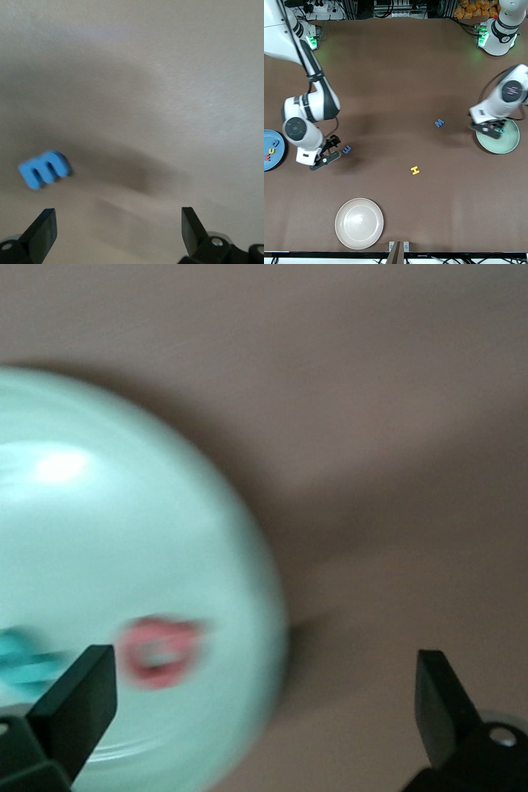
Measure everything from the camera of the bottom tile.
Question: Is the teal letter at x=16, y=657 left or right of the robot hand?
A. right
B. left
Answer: B

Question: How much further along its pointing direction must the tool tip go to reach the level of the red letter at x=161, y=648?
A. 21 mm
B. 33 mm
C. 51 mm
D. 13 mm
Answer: C

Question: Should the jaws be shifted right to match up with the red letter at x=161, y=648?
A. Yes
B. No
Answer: B

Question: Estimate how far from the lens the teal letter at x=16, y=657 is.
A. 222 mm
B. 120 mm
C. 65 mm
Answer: A

